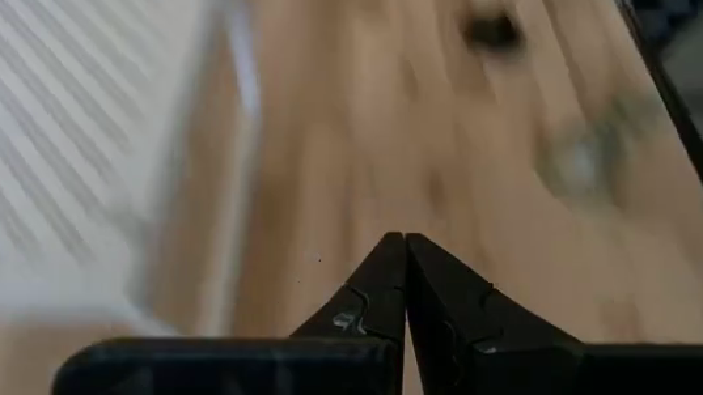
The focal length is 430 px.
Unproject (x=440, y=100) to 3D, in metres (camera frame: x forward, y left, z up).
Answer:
(0.399, -0.085, 0.093)

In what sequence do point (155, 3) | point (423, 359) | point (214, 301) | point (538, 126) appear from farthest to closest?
point (155, 3) > point (538, 126) > point (214, 301) > point (423, 359)

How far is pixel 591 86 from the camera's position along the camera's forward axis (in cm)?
42.0

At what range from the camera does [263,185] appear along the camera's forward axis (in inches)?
13.43

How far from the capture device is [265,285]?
301 millimetres

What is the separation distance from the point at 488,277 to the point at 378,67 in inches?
8.92

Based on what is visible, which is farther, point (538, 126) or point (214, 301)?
point (538, 126)

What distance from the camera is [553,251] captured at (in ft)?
1.071

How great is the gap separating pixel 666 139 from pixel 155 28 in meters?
0.511

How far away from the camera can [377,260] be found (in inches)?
3.43

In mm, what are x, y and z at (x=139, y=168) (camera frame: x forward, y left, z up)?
(342, 169, 24)

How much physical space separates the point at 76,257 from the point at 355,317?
1.014 feet

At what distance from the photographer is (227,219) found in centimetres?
32.4

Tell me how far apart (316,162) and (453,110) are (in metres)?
0.141

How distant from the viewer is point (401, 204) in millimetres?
340

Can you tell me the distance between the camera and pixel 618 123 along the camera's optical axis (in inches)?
15.68

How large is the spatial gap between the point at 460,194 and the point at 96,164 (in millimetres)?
294

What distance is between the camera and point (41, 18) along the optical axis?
417 millimetres

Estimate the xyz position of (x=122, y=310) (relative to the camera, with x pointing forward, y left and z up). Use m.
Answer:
(0.287, 0.152, -0.075)

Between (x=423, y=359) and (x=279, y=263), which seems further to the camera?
(x=279, y=263)

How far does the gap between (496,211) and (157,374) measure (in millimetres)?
334

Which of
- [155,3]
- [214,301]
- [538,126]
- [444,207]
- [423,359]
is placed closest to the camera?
[423,359]

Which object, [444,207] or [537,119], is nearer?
[444,207]
